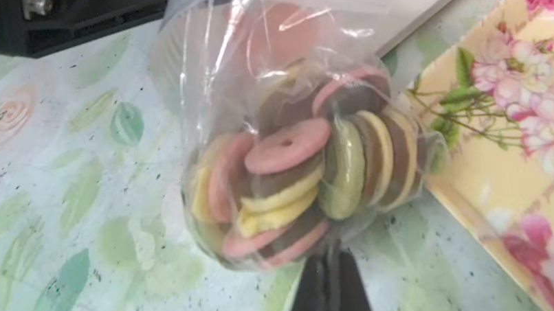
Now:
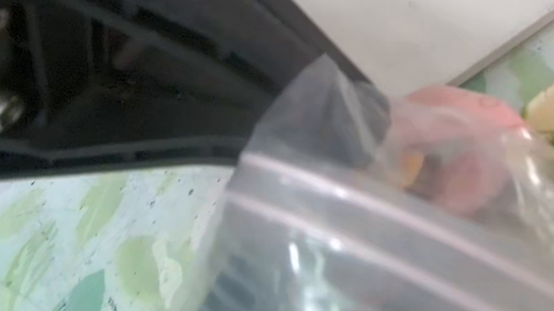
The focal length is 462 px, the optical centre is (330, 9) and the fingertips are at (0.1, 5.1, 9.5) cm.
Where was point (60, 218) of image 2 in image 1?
[45, 213]
